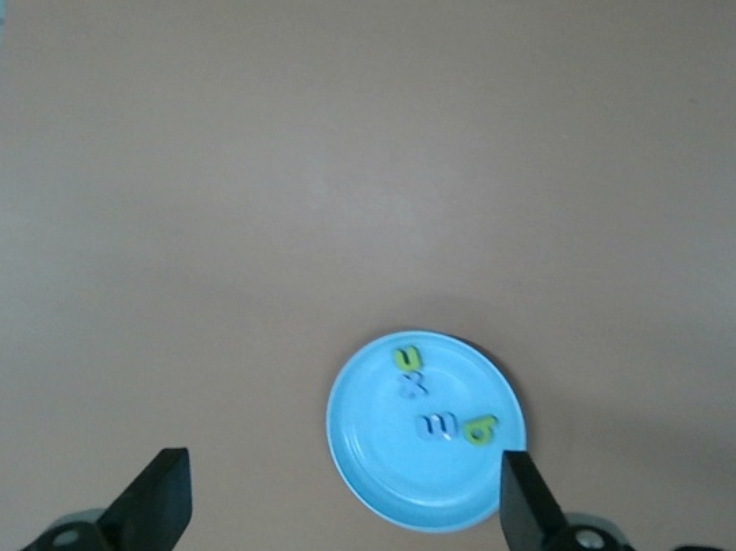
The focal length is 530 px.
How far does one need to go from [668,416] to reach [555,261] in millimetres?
173

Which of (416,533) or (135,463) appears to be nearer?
(416,533)

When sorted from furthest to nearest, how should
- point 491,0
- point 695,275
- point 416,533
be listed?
point 416,533
point 491,0
point 695,275

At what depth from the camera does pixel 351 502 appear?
0.570 meters

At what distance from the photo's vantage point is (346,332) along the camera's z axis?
56.8 cm

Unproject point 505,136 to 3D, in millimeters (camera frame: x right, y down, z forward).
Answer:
(134, -135, 512)

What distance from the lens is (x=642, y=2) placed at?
0.472m

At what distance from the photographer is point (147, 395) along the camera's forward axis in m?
0.652

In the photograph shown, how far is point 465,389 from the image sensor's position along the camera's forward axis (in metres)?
0.522

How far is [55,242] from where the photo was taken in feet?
2.276

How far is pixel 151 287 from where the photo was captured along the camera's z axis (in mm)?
647

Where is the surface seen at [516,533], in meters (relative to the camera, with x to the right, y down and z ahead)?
(0.038, 0.066, 0.131)

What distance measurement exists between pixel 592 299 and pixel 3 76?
79.2 centimetres

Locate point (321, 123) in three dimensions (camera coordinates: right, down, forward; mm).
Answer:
(-50, -164, 572)

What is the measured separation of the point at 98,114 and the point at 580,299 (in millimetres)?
609

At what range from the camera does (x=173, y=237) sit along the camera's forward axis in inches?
25.00

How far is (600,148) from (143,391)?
584mm

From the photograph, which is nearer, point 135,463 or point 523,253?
point 523,253

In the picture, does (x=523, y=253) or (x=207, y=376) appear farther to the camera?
(x=207, y=376)

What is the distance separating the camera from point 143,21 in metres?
0.643

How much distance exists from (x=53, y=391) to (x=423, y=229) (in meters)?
0.538

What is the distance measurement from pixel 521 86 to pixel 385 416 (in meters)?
0.358

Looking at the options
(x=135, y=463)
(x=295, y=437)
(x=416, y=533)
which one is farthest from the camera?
(x=135, y=463)
